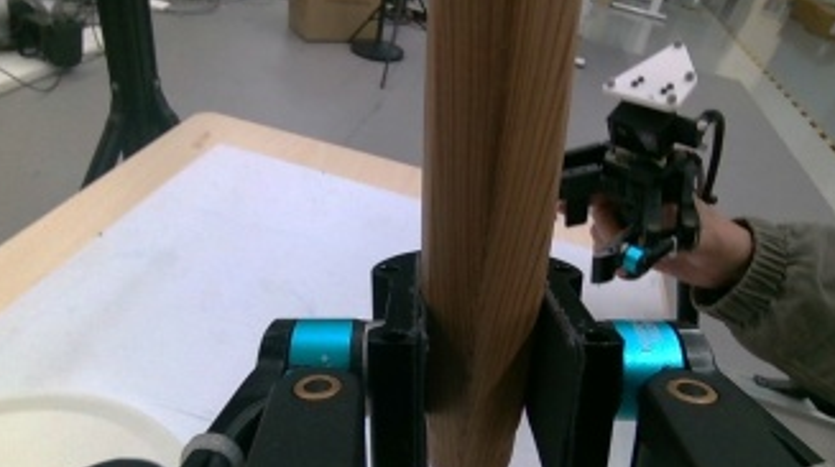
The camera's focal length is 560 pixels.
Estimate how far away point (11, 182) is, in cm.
150.8
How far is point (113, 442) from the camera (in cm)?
32.0
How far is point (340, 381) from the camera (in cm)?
7.1
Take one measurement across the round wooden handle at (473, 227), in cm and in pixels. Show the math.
Physical size ≈ 1.9 cm
Edge pixels: (423, 224), (550, 232)
Size in the image = √((550 - 423)² + (232 - 224)²) = 127 px
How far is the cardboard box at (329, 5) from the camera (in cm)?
278.8
